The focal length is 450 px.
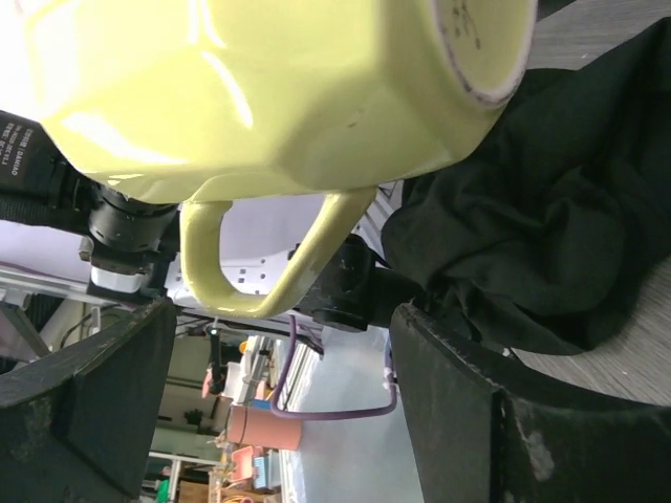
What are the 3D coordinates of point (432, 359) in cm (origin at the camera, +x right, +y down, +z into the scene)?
(2.3, 2.6, 11.0)

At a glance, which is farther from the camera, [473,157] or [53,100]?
[473,157]

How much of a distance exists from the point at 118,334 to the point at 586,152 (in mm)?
282

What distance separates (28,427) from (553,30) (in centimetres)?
47.4

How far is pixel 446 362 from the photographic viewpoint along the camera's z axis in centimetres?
10.0

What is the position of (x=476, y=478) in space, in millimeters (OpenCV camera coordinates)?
(26, 42, 86)

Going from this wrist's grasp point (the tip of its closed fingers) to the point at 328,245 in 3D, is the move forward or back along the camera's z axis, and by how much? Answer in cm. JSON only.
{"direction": "back", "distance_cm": 2.6}

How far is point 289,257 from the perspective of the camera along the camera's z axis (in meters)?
0.47

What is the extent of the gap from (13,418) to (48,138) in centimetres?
24.4

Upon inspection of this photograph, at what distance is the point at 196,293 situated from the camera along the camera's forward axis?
0.15m

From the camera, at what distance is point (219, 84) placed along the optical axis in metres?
0.08

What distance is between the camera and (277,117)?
8.3cm

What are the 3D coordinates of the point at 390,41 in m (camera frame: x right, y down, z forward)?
(0.008, -0.032, 0.070)

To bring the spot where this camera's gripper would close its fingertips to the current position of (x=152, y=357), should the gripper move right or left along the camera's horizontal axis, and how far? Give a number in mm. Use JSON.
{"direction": "left", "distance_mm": 32}

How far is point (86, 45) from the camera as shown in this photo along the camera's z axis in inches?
3.90

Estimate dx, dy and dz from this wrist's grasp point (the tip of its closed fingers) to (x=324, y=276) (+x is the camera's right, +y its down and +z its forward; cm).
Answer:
(0.7, 0.3, 28.2)

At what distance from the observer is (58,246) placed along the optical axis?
0.70 metres

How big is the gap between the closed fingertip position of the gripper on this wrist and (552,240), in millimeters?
188

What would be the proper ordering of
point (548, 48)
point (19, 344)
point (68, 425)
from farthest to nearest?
point (19, 344) → point (548, 48) → point (68, 425)

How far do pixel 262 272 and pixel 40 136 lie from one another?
26.1 centimetres

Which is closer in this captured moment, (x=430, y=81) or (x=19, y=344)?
(x=430, y=81)

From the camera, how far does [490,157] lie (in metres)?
0.34

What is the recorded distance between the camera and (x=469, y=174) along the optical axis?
12.59 inches

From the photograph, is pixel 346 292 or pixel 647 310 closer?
pixel 647 310

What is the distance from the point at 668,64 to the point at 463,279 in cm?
15.2

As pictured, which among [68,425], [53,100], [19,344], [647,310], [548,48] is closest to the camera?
[68,425]

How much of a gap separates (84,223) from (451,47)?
0.920 feet
